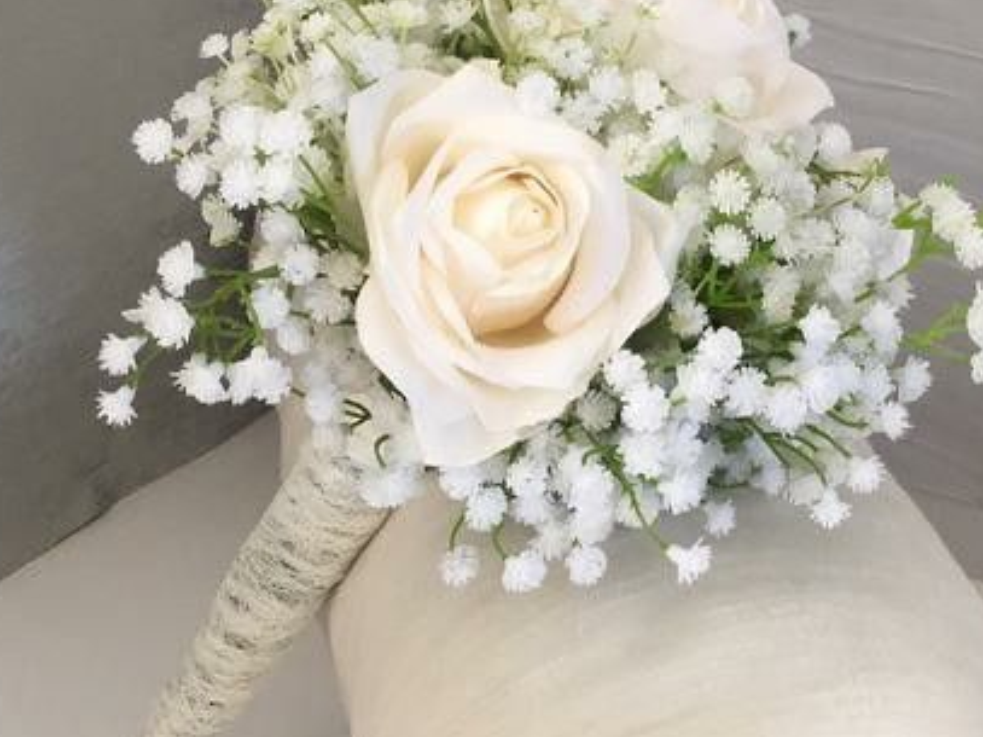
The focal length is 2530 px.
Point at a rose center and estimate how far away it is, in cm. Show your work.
Position in the image: (513, 250)
Endpoints: (505, 329), (518, 167)
Size in the image = sqrt((518 - 505)^2 + (329 - 167)^2) = 163 px
Actual size: about 3.6 cm
Depth = focal length * actual size / size in the image = 2530 * 3.6 / 163 = 55.9 cm
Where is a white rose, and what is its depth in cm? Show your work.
Position in the image: (496, 257)
Endpoints: (452, 78), (534, 426)
Size in the image = sqrt((534 - 452)^2 + (426 - 78)^2) = 358 px
Actual size: about 7.8 cm
Depth = focal length * actual size / size in the image = 2530 * 7.8 / 358 = 55.1 cm
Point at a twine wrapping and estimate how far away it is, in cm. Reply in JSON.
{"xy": [247, 634], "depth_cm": 69.8}
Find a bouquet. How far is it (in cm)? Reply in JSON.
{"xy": [534, 218], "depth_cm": 55.9}
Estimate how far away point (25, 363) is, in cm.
82.5
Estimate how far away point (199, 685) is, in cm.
71.9
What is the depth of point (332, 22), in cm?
59.6
